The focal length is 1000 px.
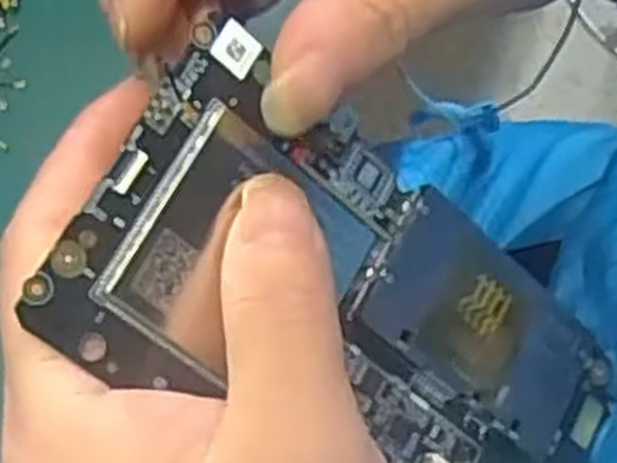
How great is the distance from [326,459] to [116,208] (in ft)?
0.180

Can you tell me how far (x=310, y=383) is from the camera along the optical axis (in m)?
0.155

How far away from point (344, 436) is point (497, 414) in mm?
66

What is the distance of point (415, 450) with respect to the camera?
199 millimetres

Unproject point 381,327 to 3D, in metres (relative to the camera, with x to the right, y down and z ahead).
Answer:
(0.014, 0.019, 0.195)

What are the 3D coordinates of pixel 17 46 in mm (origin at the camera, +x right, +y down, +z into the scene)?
(-91, -58, 312)

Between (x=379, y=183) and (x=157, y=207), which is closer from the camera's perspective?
(x=157, y=207)

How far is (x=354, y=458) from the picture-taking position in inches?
5.94

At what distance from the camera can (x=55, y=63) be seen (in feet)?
1.023

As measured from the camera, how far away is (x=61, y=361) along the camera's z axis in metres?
0.162

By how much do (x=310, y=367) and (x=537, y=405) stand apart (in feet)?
0.252

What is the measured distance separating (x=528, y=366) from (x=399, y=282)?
38 mm

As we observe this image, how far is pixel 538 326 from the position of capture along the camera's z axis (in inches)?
8.49

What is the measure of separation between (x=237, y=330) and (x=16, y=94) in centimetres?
17.7

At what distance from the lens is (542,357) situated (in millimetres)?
216

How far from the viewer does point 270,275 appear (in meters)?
0.165

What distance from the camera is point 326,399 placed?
154mm

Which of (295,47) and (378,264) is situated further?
(378,264)

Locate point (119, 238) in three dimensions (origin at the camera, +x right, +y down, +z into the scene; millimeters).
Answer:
(-32, 1, 168)

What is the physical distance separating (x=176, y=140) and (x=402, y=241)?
0.050 m
